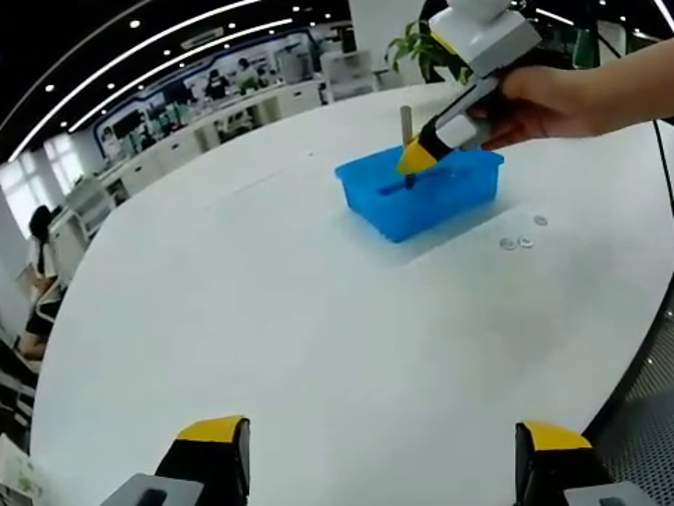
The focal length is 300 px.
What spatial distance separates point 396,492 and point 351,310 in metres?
0.146

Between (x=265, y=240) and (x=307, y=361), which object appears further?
(x=265, y=240)

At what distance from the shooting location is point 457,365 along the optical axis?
175 millimetres

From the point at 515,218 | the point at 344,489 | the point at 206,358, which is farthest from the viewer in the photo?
the point at 515,218

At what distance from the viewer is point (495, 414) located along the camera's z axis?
141mm

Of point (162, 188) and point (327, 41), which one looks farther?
point (327, 41)

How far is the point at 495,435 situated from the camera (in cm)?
13.1

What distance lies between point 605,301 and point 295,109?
2727 mm

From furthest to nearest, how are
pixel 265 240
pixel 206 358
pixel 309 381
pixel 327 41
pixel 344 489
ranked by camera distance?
pixel 327 41 > pixel 265 240 > pixel 206 358 > pixel 309 381 > pixel 344 489

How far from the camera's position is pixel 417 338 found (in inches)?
7.93

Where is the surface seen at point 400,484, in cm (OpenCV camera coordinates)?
(3.1, 13.1, 12.6)

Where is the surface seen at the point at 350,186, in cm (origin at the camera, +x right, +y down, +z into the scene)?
(1.3, -7.2, 30.9)

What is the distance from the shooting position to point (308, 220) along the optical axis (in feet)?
1.203

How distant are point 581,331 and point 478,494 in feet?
0.472

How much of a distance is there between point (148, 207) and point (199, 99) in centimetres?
514.1

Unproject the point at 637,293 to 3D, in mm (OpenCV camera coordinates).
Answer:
(268, 30, 158)

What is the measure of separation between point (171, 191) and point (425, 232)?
69.0 centimetres

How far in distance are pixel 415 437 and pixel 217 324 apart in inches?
8.15

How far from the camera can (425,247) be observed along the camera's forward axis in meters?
0.275

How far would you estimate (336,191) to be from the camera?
0.413m

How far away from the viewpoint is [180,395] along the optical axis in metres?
0.211

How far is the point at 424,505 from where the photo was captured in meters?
0.112

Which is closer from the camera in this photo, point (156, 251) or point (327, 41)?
point (156, 251)
